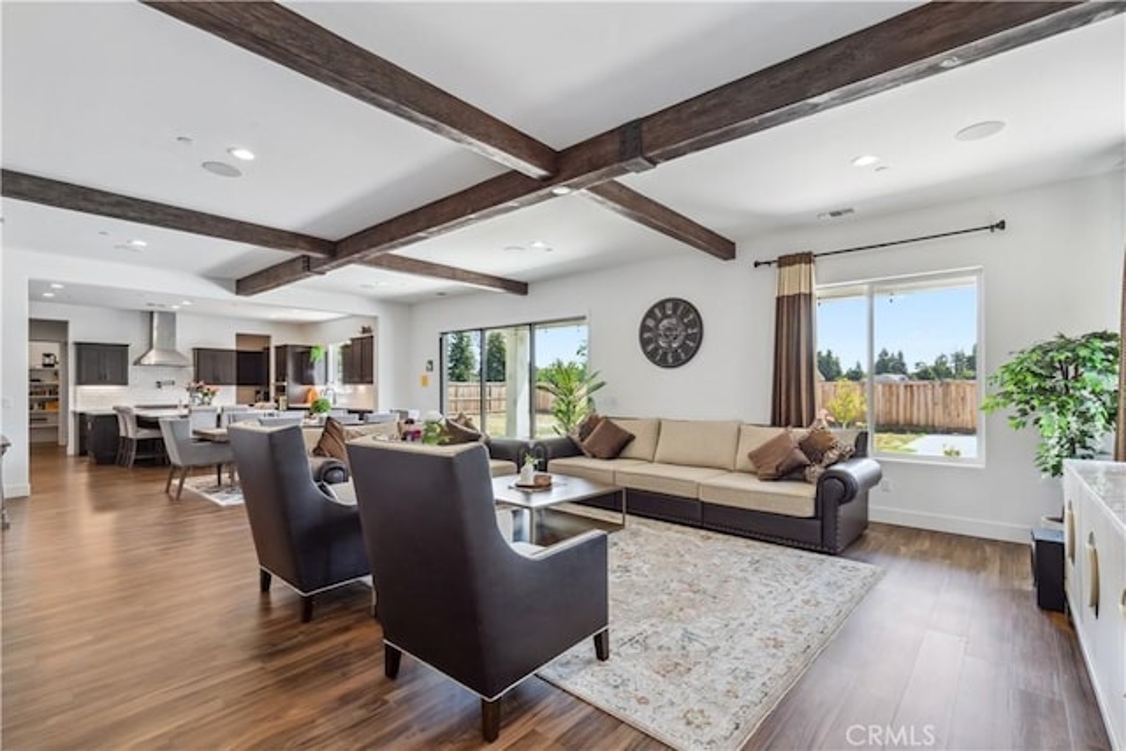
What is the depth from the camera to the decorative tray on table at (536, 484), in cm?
433.2
